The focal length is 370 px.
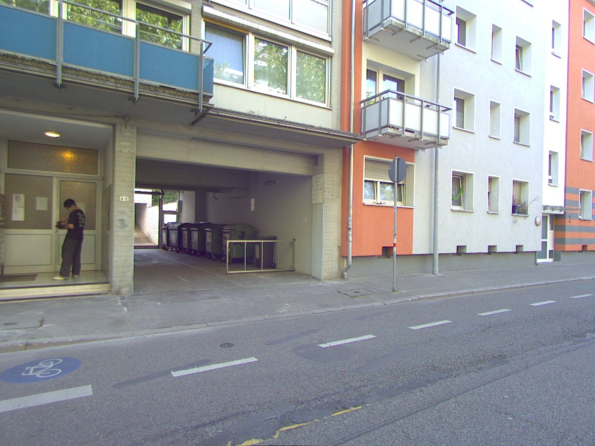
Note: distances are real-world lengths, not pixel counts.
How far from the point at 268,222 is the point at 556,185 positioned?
1350 centimetres

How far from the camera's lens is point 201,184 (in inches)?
565

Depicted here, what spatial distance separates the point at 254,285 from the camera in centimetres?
859

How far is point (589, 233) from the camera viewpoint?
1888 centimetres

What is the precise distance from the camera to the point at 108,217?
24.6 feet

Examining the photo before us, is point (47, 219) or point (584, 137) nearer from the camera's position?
point (47, 219)

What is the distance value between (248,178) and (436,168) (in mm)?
6887

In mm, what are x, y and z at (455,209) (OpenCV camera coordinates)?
(5518, -450, 13063)

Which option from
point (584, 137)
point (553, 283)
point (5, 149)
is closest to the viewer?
point (5, 149)

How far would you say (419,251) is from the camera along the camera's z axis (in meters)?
12.3

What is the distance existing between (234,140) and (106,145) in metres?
2.91

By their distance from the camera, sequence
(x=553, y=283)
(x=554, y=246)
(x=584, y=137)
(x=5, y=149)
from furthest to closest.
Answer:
(x=584, y=137) → (x=554, y=246) → (x=553, y=283) → (x=5, y=149)

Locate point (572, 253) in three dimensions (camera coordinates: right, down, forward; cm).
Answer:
(1329, 143, 1829)

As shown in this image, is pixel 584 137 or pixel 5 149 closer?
pixel 5 149

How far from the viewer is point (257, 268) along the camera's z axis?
11.1 m

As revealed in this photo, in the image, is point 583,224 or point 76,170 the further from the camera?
point 583,224

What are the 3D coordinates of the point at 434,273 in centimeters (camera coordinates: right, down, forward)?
(425, 153, 1160)

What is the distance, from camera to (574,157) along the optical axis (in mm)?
17896

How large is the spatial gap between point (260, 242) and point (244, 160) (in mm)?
2786

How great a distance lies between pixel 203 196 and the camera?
19007 millimetres

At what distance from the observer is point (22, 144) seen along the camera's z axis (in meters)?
8.43

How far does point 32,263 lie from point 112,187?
11.0 feet

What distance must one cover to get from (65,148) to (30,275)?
308 cm
